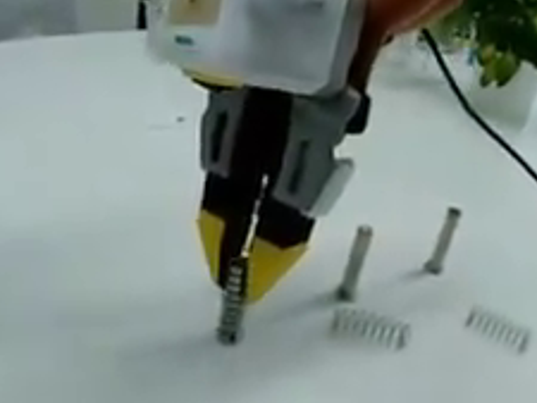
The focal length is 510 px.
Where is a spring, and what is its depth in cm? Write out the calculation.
Position in the image: (354, 325)
Opposite edges: (332, 319), (407, 335)
Apparent span = sqrt((407 - 332)^2 + (335 - 319)^2) = 77 px
Physical span: about 5.4 cm
Depth = focal length * physical span / apparent span = 510 * 5.4 / 77 = 35.8 cm
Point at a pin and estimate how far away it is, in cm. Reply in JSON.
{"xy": [454, 213], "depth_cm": 38.0}
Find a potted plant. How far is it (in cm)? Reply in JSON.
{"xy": [528, 29], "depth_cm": 76.4}
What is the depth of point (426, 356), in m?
0.32
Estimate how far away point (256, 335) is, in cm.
31.9
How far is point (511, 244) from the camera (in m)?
0.47
